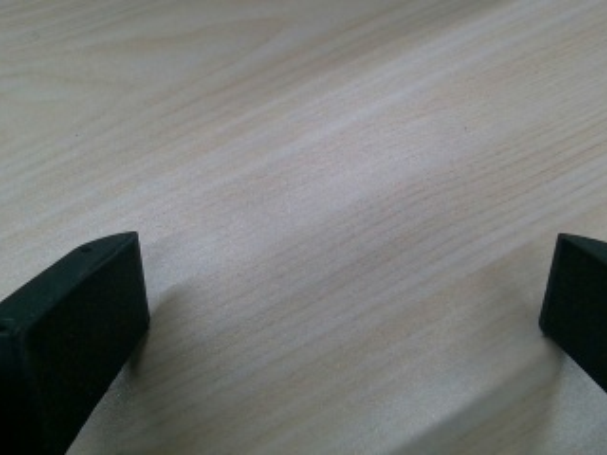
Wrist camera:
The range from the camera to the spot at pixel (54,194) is 6.0 in.
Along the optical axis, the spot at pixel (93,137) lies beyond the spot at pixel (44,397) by 4.0 in.
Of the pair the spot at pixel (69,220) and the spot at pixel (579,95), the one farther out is the spot at pixel (579,95).
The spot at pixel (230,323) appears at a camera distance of 5.1 in.
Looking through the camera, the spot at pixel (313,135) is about 6.5 in away.
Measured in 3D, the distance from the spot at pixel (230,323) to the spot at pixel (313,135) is 3.2 in.
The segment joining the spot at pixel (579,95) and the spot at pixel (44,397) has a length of 8.3 in.
